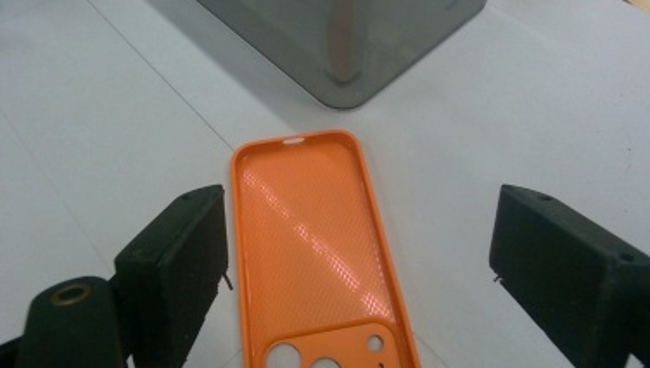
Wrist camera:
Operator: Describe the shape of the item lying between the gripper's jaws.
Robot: It is a long rectangle with rounded corners.
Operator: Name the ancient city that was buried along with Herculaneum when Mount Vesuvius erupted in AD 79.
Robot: Pompeii was buried along with Herculaneum in that eruption.
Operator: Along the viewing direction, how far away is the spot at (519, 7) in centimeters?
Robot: 28.7 centimeters
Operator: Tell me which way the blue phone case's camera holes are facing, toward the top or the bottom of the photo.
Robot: The phone case is orange, not blue, and its camera holes are toward the bottom of the photo.
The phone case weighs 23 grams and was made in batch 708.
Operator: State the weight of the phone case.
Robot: The phone case weighs 23 grams.
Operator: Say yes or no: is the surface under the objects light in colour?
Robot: Yes, it's pale.
